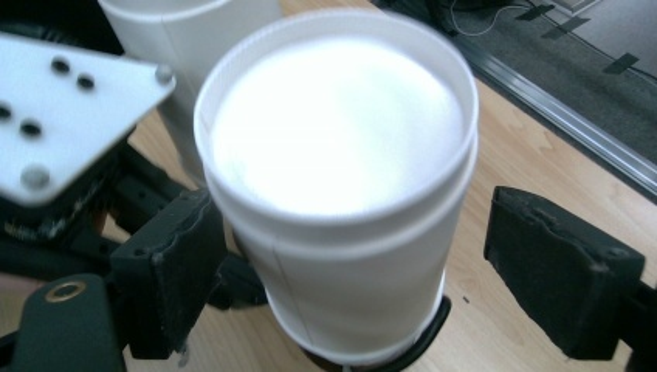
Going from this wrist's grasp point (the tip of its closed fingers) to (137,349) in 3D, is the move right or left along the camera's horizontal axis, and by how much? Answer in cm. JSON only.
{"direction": "left", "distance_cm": 4.9}

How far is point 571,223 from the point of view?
0.240ft

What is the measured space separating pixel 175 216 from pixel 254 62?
0.048m

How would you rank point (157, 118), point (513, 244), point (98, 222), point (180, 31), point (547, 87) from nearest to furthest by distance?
point (513, 244) → point (180, 31) → point (98, 222) → point (157, 118) → point (547, 87)

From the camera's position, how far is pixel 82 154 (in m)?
0.097

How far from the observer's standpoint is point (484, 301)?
282 millimetres

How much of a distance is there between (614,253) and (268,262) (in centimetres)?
7.4

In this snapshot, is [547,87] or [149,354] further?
[547,87]

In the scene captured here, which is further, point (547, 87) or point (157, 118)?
point (547, 87)

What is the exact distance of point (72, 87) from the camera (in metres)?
0.099

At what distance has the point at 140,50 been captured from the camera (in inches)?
4.93

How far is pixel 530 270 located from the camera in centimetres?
7.9

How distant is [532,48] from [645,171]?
1.910 feet

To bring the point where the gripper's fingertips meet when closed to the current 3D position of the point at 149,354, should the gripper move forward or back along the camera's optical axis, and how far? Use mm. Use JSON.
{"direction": "back", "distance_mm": 41}

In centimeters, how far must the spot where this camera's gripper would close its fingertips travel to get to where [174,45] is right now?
8.6

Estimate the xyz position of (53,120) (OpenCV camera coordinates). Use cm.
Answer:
(-7.8, -1.9, 9.5)

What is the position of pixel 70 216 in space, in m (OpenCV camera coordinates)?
(-0.098, 0.012, 0.127)

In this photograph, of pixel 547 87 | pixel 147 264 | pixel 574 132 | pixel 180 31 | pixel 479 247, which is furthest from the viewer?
pixel 547 87

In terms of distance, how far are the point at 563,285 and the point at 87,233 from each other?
0.524 feet

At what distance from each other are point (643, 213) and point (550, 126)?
971mm

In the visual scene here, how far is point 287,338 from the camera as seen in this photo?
279mm

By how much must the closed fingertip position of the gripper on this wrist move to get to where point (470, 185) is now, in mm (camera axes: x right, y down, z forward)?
(133, -7, 223)

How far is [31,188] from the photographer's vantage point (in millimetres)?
89

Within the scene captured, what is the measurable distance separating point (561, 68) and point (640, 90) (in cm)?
25.3

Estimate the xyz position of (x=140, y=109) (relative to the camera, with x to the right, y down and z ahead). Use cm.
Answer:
(-6.1, -2.5, 10.9)

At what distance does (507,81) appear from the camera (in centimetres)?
121.8

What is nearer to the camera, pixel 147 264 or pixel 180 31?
pixel 147 264
